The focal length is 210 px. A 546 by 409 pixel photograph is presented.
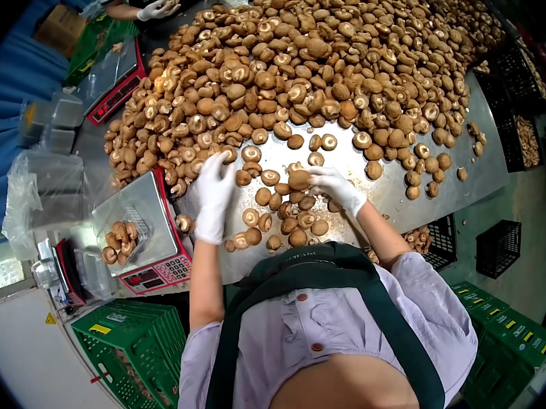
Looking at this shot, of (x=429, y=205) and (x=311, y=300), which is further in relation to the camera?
(x=429, y=205)

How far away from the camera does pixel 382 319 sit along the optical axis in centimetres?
19.5

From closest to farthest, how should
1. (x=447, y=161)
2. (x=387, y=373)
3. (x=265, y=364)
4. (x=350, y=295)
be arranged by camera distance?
(x=387, y=373) → (x=265, y=364) → (x=350, y=295) → (x=447, y=161)

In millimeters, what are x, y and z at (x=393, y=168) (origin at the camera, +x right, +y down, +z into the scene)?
(330, -100, 501)

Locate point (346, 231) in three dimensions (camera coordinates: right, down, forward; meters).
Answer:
(0.192, 0.070, 0.523)

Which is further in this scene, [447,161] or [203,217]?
[447,161]

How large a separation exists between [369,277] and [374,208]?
7.34 inches

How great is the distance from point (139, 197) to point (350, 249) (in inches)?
20.82

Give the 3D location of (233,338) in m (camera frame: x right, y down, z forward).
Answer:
(-0.051, 0.173, 0.228)

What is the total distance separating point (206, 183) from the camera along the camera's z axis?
398 mm

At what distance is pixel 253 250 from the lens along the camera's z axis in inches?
21.16

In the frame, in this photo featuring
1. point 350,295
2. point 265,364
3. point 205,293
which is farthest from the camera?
point 205,293

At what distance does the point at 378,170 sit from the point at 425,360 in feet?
1.472

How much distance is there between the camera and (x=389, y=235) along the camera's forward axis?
1.230 feet

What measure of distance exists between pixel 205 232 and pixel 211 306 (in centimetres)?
15.1

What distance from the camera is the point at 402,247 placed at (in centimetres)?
36.4

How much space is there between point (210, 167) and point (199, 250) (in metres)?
0.168

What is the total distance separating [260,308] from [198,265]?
18.6cm

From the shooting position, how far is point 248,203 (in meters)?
0.539

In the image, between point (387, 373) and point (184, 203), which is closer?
point (387, 373)

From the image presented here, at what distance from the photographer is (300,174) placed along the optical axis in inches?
16.04

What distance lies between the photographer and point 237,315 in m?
0.262

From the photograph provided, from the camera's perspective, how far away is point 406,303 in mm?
207
